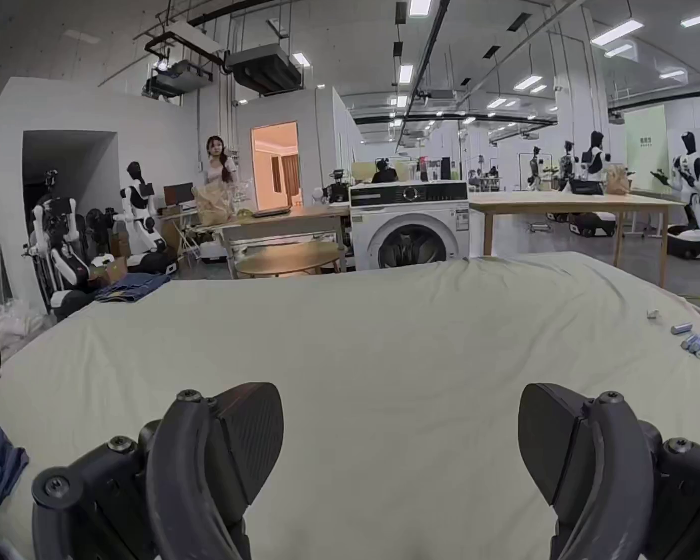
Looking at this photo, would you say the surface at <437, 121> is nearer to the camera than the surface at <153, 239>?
no

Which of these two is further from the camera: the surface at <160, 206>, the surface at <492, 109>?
surface at <492, 109>

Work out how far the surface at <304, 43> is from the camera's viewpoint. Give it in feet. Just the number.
20.0

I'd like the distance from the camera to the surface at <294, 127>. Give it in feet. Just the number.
19.2

